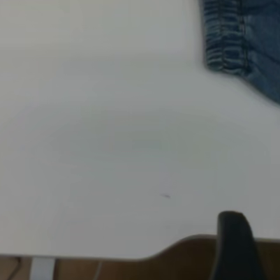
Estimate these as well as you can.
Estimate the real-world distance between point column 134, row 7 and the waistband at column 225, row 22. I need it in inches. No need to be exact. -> 4 in
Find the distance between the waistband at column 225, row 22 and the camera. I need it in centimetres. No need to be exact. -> 41 cm
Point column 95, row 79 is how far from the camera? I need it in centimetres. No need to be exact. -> 42 cm
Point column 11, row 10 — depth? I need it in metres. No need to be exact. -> 0.43 m
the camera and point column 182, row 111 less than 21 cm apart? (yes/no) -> no
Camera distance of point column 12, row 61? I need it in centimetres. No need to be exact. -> 42 cm
